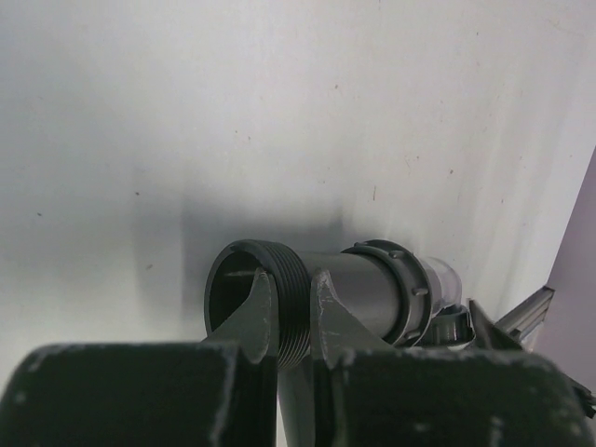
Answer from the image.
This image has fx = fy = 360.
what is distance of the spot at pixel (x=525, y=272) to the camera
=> 57.1 centimeters
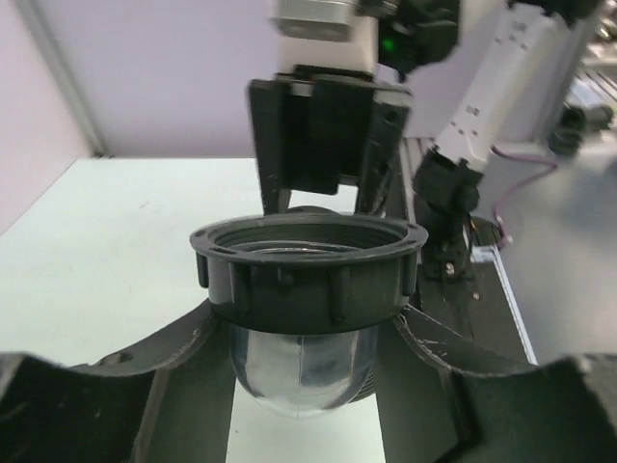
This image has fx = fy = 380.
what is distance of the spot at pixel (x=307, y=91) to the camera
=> 22.1 centimeters
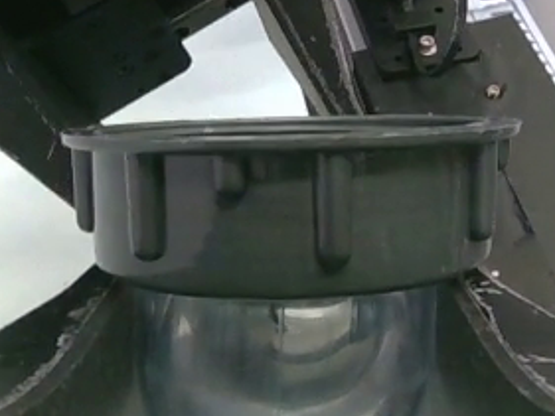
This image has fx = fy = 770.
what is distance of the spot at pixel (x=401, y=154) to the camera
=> 10.1 centimeters
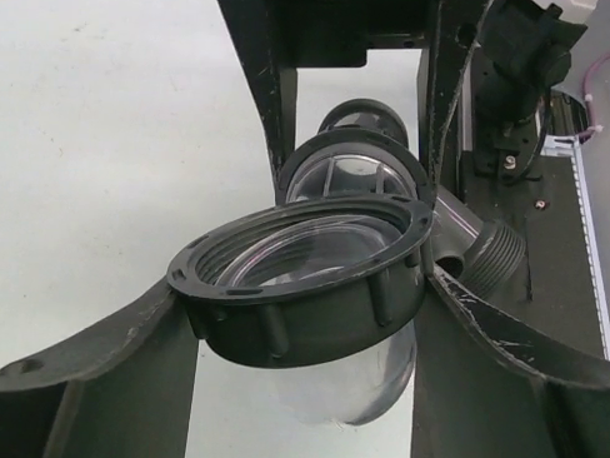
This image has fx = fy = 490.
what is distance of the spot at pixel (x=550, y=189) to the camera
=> 48.9 centimeters
